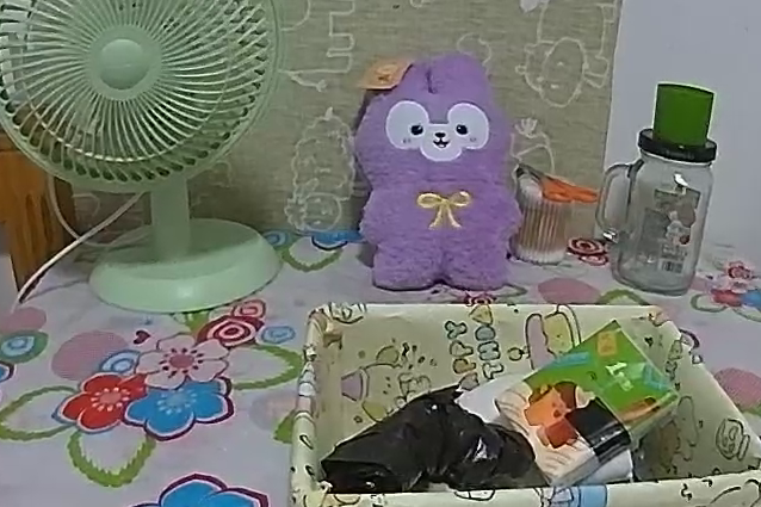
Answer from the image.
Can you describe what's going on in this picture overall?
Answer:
A pale green fan, a purple plush toy with a yellow bow, a container of cotton swabs and a clear glass jar with a handle stand in front of a patterned backdrop. In the foreground, a cream-colored patterned bin holds a crumpled black plastic bag and a green and white packet.
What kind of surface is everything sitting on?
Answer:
Everything is on a surface with a light covering printed with colorful flowers and green leaves.
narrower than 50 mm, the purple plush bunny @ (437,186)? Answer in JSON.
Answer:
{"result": false}
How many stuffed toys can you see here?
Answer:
There is one stuffed toy.
